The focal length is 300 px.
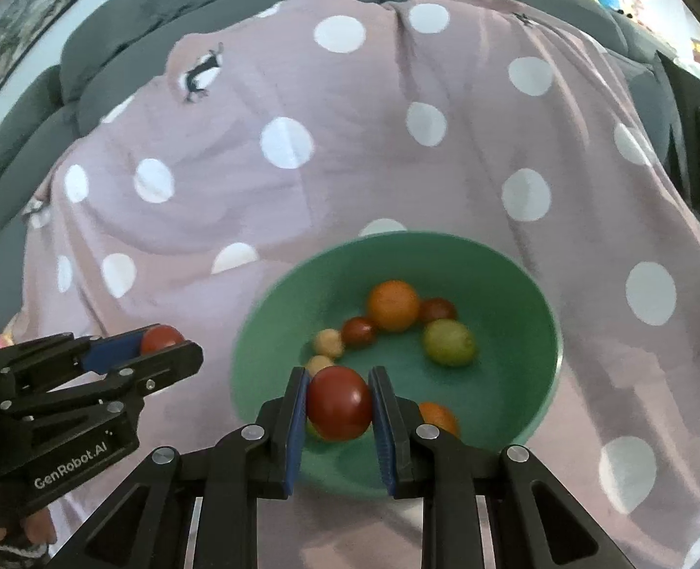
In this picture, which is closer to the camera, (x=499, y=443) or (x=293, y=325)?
(x=499, y=443)

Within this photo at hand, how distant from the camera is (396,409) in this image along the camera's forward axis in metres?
0.088

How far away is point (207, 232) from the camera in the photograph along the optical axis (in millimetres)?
391

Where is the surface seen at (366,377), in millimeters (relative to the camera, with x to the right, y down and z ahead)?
(14, 75, 237)

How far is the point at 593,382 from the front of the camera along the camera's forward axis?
0.192 m

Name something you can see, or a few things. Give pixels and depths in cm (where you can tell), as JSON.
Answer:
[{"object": "green fruit", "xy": [313, 427]}, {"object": "red tomato", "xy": [339, 403], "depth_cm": 10.2}, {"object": "green bowl", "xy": [537, 305], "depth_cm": 16.6}, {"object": "orange", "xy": [439, 417]}]

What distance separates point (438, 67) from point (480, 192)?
0.201 meters

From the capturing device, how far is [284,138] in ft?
1.145

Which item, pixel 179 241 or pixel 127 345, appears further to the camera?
pixel 179 241

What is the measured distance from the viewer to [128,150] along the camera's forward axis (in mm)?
327

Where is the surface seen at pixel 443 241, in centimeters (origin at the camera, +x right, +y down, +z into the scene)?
(7.6, -3.5, 23.5)

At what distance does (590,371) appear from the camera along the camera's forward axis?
0.654 feet

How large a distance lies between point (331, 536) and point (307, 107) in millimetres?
430

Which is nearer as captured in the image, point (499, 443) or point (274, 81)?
point (499, 443)

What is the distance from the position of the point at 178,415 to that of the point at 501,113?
1.699 feet

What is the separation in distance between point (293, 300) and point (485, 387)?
6.51 inches

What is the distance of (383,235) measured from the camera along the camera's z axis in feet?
0.825

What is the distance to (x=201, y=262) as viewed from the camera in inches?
15.73
